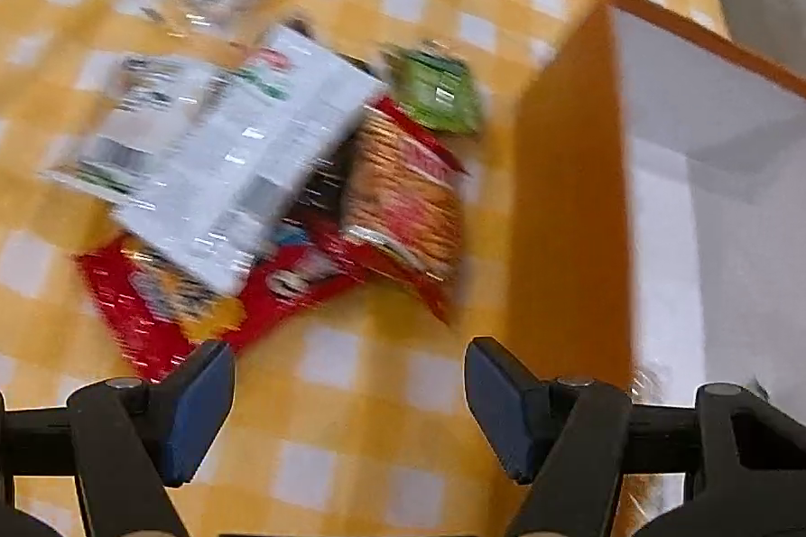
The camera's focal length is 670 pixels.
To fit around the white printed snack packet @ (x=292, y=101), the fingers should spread 5.7 centimetres.
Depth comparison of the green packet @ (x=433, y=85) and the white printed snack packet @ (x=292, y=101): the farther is the green packet.
